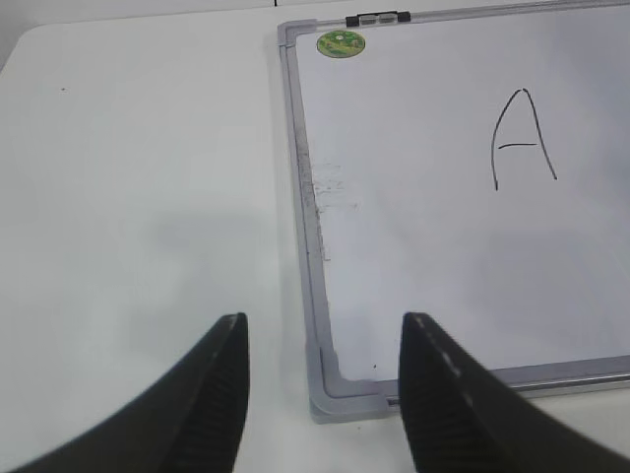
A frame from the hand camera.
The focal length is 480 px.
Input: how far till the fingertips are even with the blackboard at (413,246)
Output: 240 millimeters along the approach axis.
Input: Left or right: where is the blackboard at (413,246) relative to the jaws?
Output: Right, judging by the image.
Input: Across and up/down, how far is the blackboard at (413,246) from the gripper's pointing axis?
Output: It's 72 millimeters to the right and 80 millimeters down in the gripper's frame.
